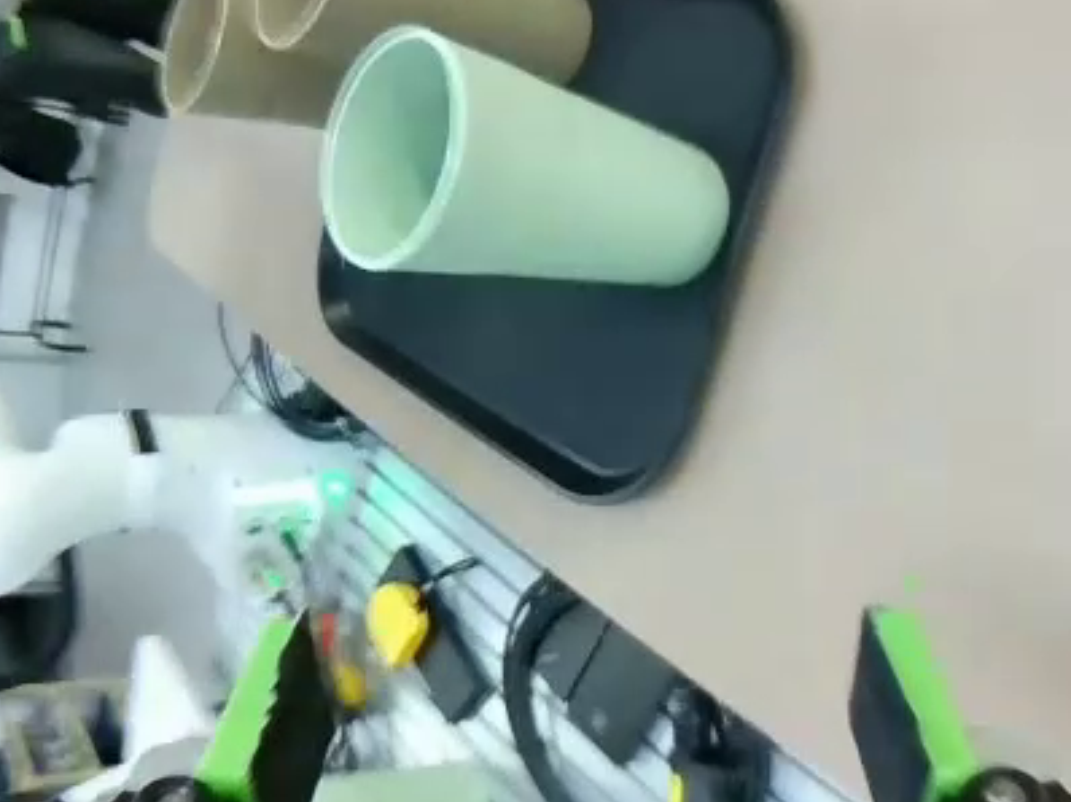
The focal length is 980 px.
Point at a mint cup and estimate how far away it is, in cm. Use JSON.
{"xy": [461, 165], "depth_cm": 30.9}
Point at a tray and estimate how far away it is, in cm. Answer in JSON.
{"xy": [579, 380], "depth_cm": 48.5}
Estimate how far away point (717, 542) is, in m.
0.42
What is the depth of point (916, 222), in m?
0.36
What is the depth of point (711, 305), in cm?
41.8
